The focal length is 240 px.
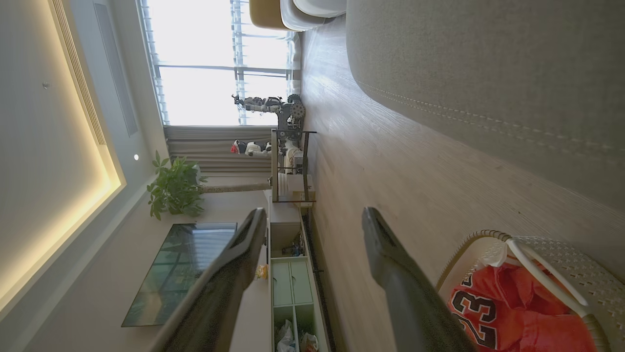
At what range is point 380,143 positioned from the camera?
3.405 feet

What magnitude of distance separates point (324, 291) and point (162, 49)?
12.278 feet

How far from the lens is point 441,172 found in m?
0.662

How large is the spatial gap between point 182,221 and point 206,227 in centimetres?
46.0

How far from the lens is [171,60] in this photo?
342.6 centimetres

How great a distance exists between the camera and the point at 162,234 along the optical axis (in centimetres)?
281.6

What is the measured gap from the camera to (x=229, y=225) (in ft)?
9.315

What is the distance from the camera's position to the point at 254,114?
3850 mm

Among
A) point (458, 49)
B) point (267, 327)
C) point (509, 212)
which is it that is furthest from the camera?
point (267, 327)

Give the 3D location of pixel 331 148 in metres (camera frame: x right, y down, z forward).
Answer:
(0.158, -0.216, 1.885)

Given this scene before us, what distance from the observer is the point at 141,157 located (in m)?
3.691

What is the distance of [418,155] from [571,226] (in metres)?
0.427

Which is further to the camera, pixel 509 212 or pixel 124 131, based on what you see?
pixel 124 131

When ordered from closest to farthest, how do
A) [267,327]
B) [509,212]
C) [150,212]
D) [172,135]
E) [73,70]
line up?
[509,212] → [267,327] → [73,70] → [150,212] → [172,135]

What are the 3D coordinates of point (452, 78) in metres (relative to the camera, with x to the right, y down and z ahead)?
(0.129, -0.088, 0.218)

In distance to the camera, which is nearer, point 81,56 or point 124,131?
point 81,56

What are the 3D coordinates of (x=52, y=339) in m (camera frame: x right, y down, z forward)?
(-2.050, 1.288, 1.825)

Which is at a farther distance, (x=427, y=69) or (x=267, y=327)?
(x=267, y=327)

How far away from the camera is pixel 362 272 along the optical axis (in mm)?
1297

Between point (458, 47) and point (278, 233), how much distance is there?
239.5 cm

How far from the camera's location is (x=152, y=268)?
230.9cm

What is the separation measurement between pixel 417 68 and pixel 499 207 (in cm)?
39.6

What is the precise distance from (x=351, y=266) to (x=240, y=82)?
126.20 inches
